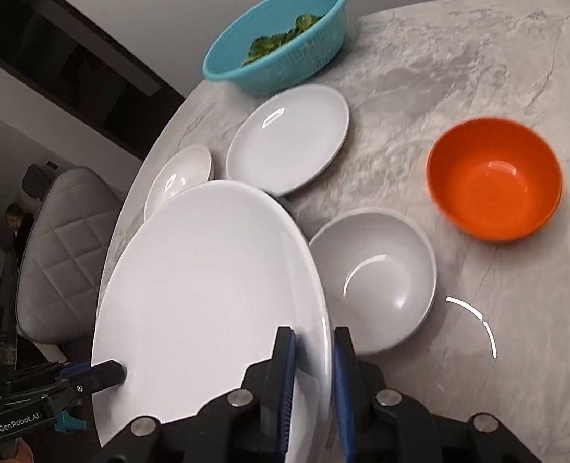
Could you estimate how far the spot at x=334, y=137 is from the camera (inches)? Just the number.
14.2
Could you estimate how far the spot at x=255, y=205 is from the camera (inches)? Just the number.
6.5
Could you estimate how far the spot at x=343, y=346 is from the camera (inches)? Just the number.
4.0
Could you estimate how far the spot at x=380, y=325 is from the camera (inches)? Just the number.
9.7
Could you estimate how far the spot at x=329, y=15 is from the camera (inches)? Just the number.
13.4
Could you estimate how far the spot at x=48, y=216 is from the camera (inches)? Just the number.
26.4
